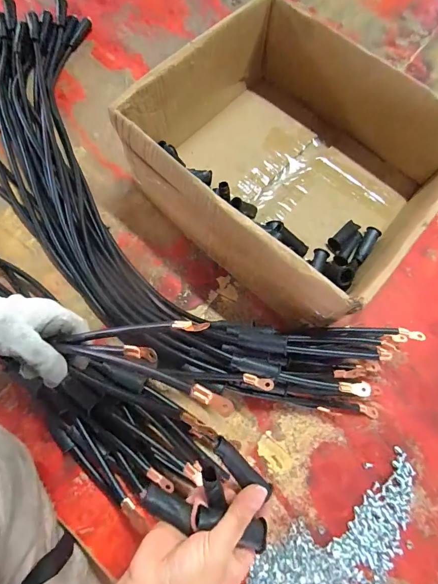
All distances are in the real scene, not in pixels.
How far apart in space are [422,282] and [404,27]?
0.590m

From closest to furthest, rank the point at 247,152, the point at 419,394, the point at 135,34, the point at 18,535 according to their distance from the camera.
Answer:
the point at 18,535
the point at 419,394
the point at 247,152
the point at 135,34

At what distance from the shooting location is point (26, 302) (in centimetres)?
38.3

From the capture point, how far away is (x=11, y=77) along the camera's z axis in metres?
0.615

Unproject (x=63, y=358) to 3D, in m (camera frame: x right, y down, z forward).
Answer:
(-0.164, 0.067, 0.377)

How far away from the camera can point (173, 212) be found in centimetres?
51.4

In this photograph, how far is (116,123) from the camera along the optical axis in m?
0.435

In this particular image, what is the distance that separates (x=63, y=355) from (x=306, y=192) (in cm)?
44.3

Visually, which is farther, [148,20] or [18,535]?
[148,20]

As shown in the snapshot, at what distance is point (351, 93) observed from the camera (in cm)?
57.5

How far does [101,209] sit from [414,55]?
72.0cm

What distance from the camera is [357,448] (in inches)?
19.35

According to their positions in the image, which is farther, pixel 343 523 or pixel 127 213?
pixel 127 213

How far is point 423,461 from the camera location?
1.606ft

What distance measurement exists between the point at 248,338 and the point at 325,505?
245 mm

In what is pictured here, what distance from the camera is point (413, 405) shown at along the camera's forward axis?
1.684 ft

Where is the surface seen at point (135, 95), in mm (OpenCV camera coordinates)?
(-112, -266, 440)

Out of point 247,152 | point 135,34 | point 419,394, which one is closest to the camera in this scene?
point 419,394

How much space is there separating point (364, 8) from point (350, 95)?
32.0 cm

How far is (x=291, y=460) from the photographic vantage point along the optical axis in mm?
487

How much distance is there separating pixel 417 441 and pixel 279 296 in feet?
0.920

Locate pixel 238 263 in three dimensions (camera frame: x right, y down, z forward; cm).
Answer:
(2.8, -4.2, 48.1)

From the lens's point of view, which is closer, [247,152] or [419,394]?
[419,394]
